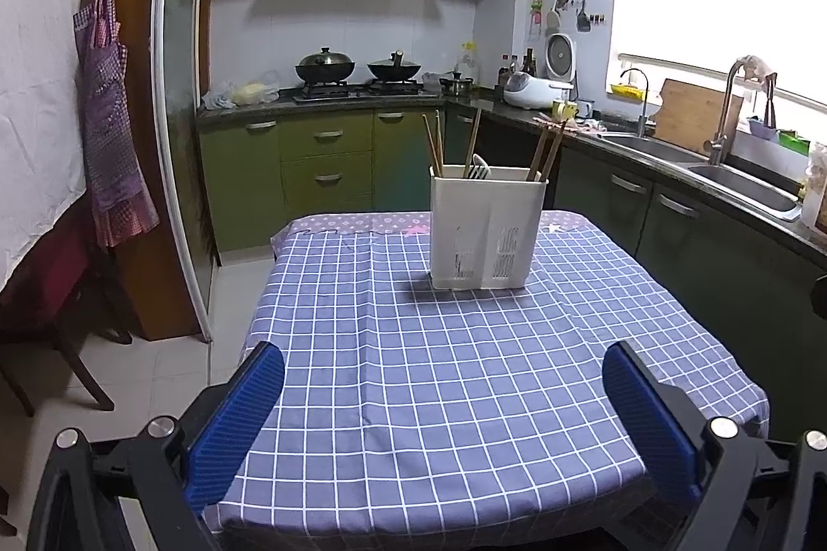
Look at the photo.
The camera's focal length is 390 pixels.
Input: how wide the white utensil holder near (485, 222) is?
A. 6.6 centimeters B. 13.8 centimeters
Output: B
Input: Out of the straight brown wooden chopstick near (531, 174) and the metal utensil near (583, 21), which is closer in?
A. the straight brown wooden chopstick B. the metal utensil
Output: A
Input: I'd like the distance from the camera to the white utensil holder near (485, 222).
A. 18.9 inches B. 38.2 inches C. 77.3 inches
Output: A
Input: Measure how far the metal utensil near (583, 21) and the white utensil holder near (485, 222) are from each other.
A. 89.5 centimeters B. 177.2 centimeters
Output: B
